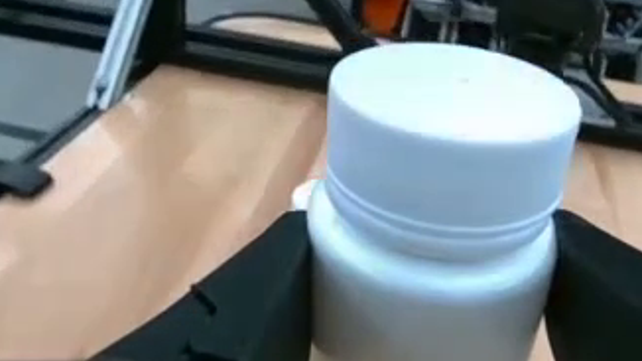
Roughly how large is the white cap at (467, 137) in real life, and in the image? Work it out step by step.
Real span ≈ 3.2 cm
Endpoints: (327, 131), (573, 142)
Apparent span = √((573 − 327)² + (142 − 131)²) = 246 px
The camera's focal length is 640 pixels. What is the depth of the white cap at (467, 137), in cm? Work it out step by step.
Distance = focal length × real span / apparent span = 640 × 3.2 / 246 = 8.3 cm
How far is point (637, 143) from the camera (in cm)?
58.8
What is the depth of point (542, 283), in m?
0.09
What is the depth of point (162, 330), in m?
0.07
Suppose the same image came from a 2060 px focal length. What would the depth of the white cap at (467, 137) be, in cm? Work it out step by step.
Distance = focal length × real span / apparent span = 2060 × 3.2 / 246 = 26.8 cm
